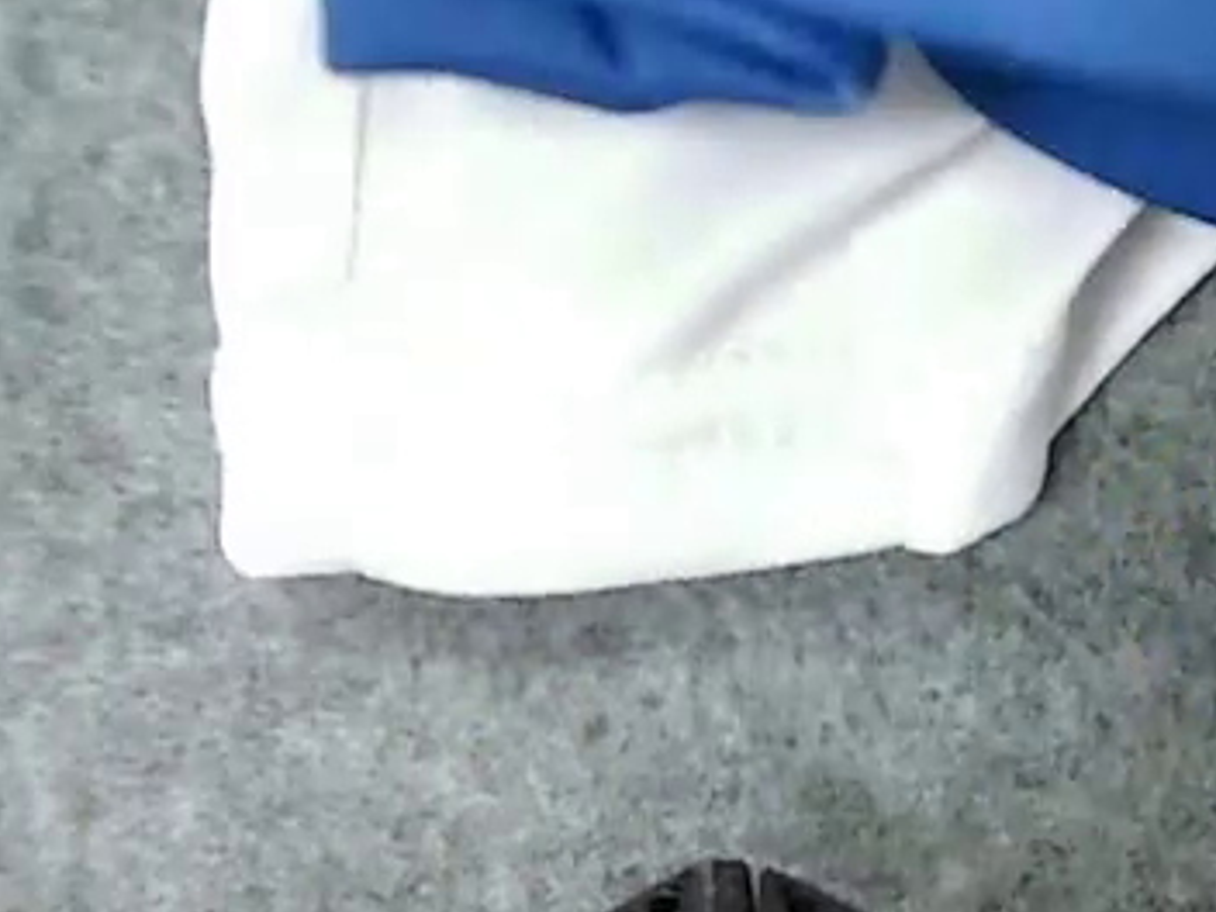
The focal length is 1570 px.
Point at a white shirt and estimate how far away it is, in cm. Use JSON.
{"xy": [647, 361], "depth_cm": 13.7}
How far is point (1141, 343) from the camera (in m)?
0.140
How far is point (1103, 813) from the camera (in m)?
0.136
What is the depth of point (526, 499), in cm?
13.4
